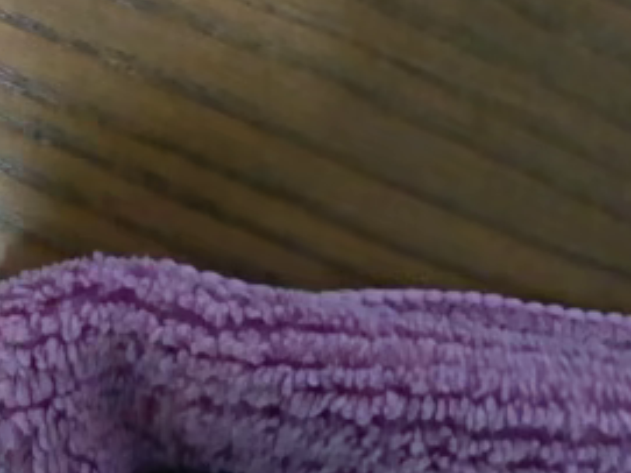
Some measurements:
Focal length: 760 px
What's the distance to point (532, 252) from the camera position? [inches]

4.1

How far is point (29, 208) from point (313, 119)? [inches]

1.4

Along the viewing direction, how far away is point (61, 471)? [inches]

3.3

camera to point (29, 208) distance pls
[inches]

3.4

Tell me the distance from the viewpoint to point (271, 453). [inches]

3.5

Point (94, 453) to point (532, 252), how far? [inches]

2.4

